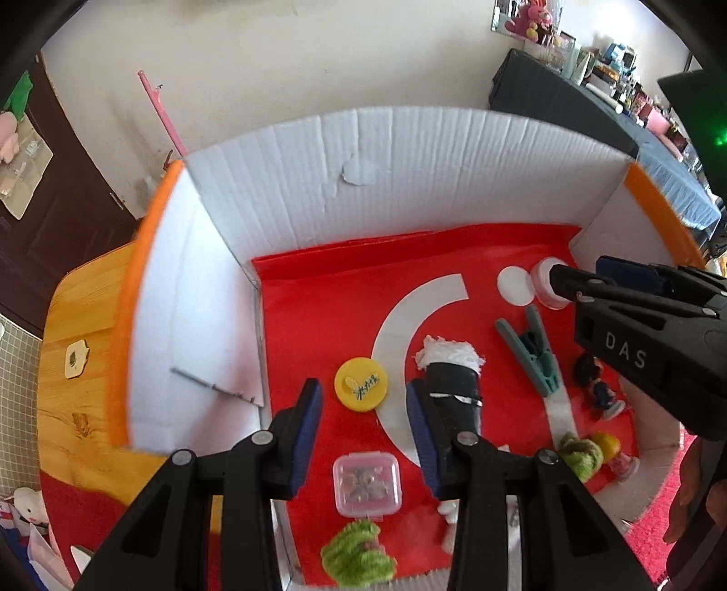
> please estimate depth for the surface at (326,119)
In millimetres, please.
129 millimetres
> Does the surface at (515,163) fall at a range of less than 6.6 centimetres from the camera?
no
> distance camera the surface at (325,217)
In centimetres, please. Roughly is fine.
19 centimetres
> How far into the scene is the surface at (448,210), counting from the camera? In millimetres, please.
199 millimetres
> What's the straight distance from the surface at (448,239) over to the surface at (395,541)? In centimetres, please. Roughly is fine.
22 centimetres
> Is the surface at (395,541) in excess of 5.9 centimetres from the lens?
yes
